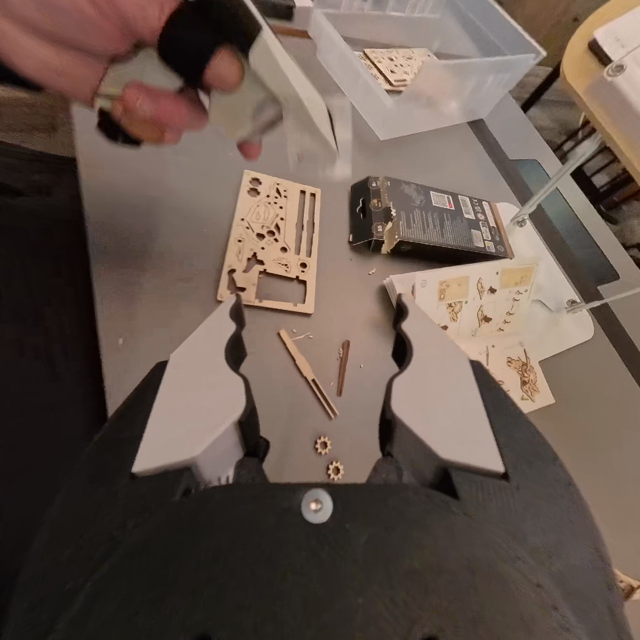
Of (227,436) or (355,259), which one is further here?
(355,259)

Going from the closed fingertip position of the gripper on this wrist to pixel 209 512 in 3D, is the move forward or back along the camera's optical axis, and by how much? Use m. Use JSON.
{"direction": "back", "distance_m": 0.104}

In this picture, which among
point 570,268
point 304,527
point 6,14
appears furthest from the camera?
point 570,268

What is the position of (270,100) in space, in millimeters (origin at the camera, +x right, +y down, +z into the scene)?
(-28, -125, 152)

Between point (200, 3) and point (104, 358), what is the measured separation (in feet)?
0.737

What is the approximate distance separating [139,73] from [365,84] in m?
0.312

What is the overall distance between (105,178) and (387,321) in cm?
31.5

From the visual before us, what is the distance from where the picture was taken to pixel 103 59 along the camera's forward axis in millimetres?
155

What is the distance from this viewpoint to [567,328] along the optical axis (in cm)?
35.1

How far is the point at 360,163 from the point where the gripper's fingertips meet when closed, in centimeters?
29.8

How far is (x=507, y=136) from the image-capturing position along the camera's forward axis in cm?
49.8

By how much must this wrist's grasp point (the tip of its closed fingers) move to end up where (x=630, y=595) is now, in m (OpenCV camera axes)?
(0.216, 0.207, 0.035)

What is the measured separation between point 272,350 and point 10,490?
18.6 centimetres

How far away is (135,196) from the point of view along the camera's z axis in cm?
26.3

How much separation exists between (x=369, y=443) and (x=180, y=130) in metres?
0.286

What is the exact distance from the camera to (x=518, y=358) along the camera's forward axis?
12.18 inches

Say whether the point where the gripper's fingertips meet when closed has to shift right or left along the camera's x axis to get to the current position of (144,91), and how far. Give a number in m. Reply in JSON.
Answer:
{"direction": "left", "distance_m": 0.103}

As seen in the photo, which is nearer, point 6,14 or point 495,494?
point 495,494

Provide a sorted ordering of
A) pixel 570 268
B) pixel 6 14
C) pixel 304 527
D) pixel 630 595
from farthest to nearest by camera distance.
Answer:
pixel 570 268 → pixel 630 595 → pixel 6 14 → pixel 304 527

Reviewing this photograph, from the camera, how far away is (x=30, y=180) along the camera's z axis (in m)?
0.414

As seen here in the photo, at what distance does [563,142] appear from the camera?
1.896 metres

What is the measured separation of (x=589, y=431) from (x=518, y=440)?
14.38 inches

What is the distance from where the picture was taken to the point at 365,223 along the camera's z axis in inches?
12.07

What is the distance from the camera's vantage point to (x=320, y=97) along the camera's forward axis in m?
0.155

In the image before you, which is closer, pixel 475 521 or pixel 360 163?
pixel 475 521

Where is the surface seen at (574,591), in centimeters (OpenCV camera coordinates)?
(4.1, 4.4, 4.3)

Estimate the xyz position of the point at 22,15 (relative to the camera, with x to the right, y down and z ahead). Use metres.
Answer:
(-0.142, -0.146, 0.128)
